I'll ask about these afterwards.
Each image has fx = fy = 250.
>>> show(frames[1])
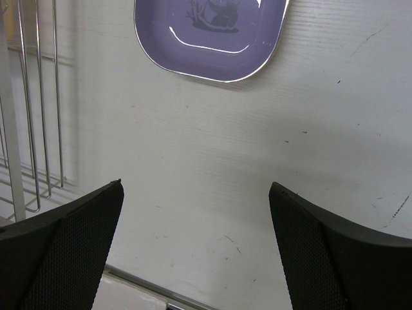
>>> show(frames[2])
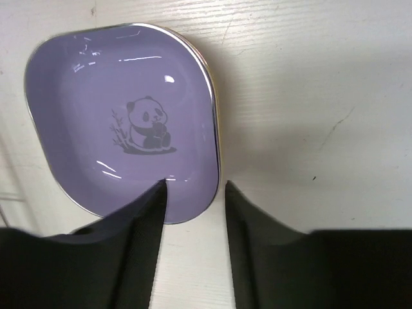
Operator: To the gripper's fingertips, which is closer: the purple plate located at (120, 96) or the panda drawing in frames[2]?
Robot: The panda drawing.
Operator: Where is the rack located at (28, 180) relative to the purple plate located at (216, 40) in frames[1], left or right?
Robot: Left.
